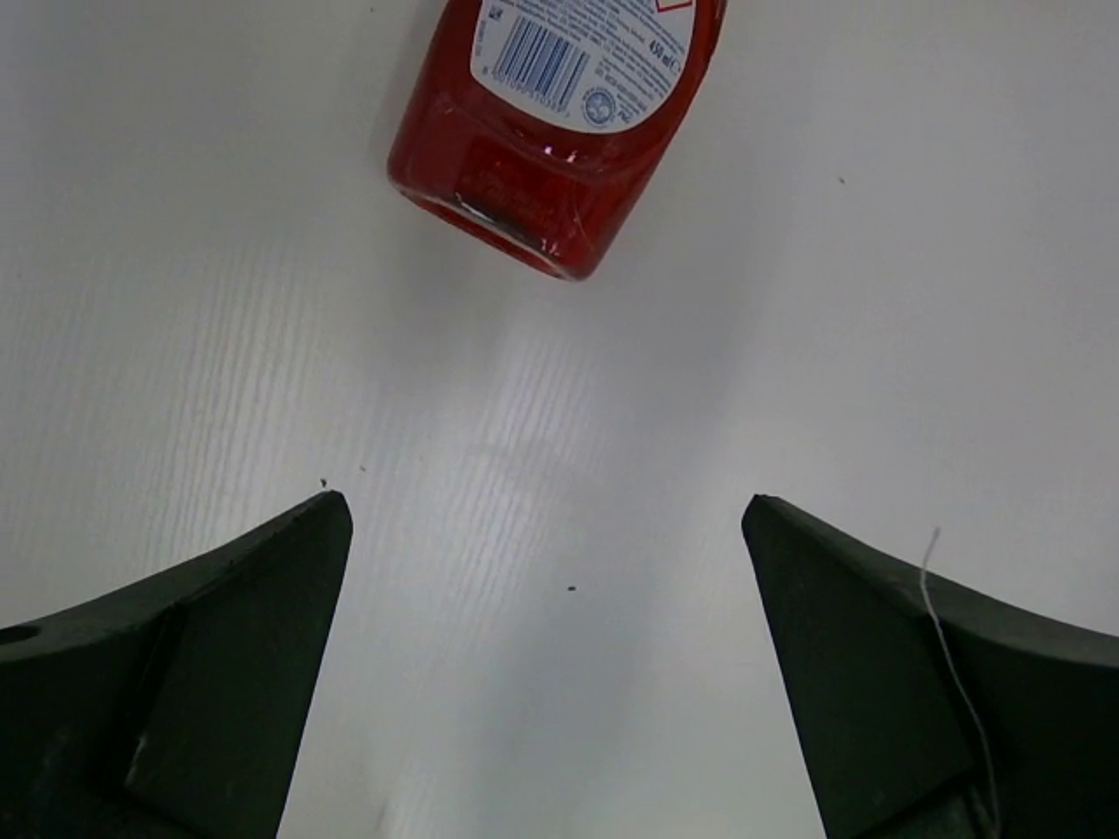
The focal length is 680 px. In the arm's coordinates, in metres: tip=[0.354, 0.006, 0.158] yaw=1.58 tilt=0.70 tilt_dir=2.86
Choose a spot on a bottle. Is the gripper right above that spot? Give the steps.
Bottle: at (549, 104)
Where the gripper would land: (476, 403)
Error right in the image ≈ 0.019 m
Error up in the image ≈ 0.108 m
Image right, in the arm's axes = (cos(yaw), sin(yaw)) = (cos(1.58), sin(1.58)) = (-0.009, 1.000)
Image up, in the arm's axes = (-sin(yaw), cos(yaw)) = (-1.000, -0.009)
Move = error right × image right + error up × image up = 0.019 × (-0.009, 1.000) + 0.108 × (-1.000, -0.009) = (-0.108, 0.018) m
New position = tip + move = (0.354, 0.006) + (-0.108, 0.018) = (0.246, 0.024) m
Length of the move = √((-0.108)² + 0.018²) = 0.109 m
Lined up (within 0.02 m)? 0.109 ≥ 0.02, so no
